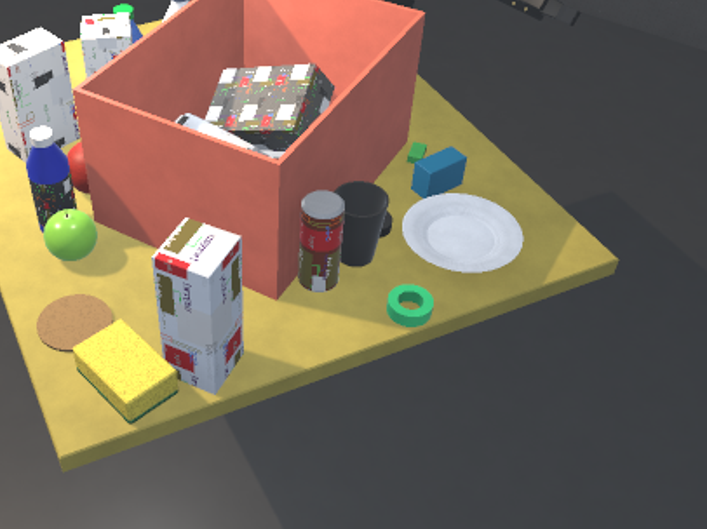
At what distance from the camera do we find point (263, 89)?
4.123 ft

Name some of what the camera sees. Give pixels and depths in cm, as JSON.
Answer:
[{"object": "box", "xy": [32, 89], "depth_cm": 126.5}, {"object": "can", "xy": [321, 241], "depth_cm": 111.4}, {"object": "coaster", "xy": [72, 321], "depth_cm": 110.7}]

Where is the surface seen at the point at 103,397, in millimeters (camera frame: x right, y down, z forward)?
(-291, 156, 1029)

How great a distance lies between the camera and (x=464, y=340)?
2.200 meters

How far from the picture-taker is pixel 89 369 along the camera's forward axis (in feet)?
3.336

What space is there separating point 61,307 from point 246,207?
276mm

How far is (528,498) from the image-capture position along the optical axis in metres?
1.901

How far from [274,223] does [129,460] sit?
3.276 ft

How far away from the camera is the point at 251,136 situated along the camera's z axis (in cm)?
125.5

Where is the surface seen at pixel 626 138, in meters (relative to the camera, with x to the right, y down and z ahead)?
(0.799, -0.375, 2.836)

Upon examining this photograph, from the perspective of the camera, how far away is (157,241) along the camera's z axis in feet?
3.961

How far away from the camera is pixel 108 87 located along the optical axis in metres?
1.155

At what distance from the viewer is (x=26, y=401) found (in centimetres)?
196.0
